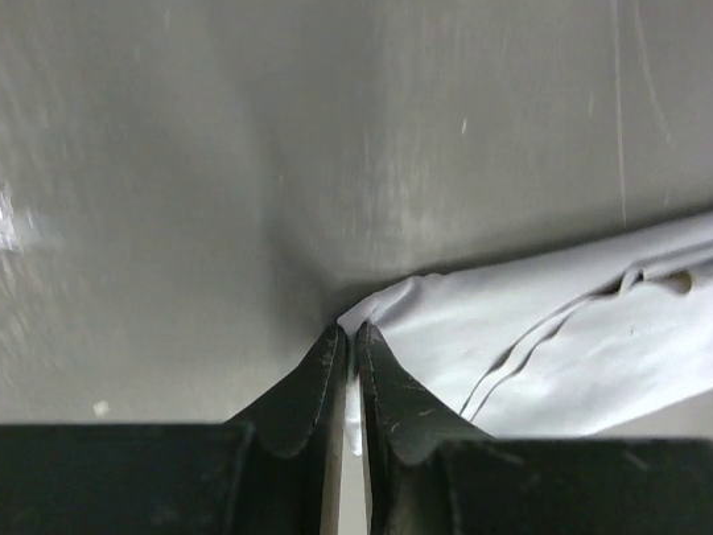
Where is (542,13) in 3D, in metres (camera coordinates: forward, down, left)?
(0.123, -0.060, -0.044)

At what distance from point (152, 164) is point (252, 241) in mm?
30

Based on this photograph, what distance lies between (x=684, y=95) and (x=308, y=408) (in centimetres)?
13.6

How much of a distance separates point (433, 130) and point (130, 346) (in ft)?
0.315

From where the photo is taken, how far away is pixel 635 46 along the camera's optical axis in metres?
0.134

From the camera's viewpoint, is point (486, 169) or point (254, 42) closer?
point (254, 42)

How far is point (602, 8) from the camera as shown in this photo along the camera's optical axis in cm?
12.6

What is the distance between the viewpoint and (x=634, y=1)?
0.419 ft

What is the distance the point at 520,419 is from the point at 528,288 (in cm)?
5.7

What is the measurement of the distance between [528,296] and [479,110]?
61 millimetres

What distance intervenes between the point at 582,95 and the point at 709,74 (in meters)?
0.040

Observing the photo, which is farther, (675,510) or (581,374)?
(581,374)

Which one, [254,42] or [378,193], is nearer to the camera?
[254,42]

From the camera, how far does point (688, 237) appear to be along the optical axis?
167 mm

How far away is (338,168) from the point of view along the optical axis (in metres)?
0.127

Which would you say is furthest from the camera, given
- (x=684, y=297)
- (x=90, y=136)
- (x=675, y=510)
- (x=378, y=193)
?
(x=684, y=297)

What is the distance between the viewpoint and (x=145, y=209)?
0.119 metres

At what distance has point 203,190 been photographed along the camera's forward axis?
12.0 cm

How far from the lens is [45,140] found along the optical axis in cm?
10.6

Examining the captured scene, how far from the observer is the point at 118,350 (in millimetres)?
133

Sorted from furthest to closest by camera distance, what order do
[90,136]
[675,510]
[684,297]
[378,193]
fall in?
[684,297], [378,193], [90,136], [675,510]

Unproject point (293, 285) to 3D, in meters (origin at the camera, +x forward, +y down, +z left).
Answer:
(0.139, 0.005, 0.017)

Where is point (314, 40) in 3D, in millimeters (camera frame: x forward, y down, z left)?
(112, -49, 9)
